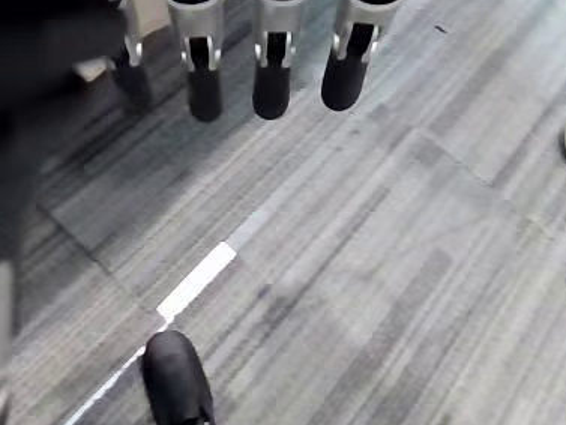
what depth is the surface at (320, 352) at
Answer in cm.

60.1 cm.

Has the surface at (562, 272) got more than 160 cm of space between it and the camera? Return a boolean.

False

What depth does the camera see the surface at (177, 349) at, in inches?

20.7 in.

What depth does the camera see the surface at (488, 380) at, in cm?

62.1 cm.

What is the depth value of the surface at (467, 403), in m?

0.606 m.

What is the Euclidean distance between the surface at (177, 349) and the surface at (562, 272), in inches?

21.9 in.

